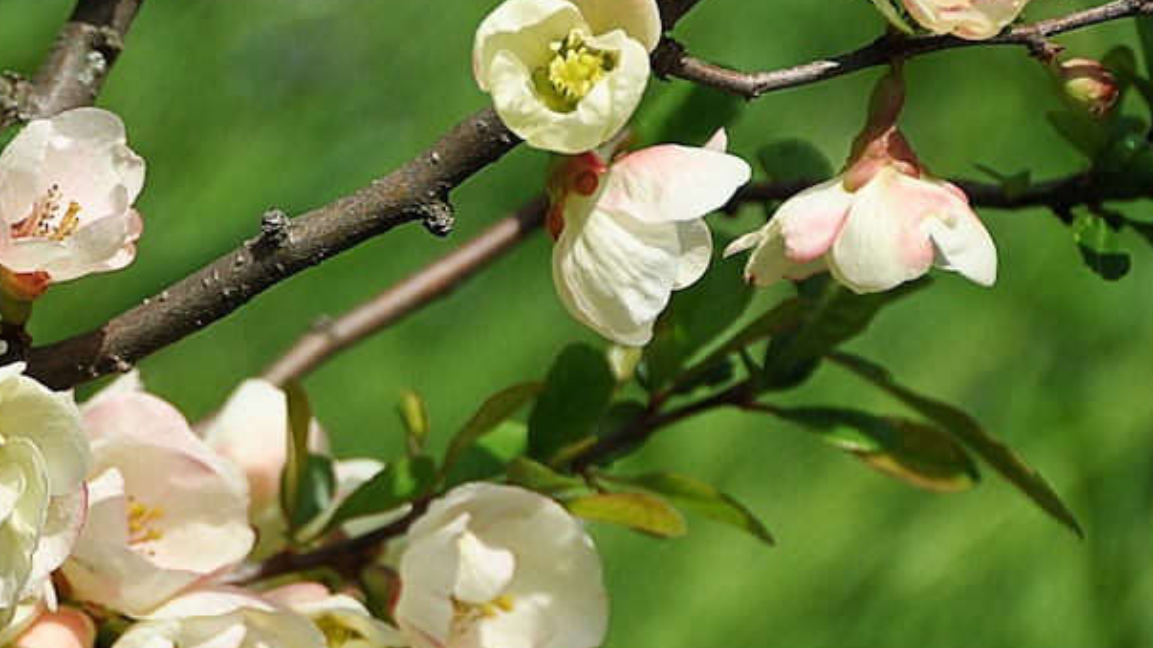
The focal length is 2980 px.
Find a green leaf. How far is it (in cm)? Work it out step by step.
Position in the image: (968, 438)
Edges: (832, 354), (1081, 524)
Size in the image = √((1081 - 832)² + (524 - 354)²) = 301 px
Real size ≈ 4.9 cm
Depth = focal length · real size / size in the image = 2980 · 4.9 / 301 = 48.5 cm
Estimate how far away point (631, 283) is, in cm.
41.0
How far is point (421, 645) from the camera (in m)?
0.450
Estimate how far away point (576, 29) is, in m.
0.405
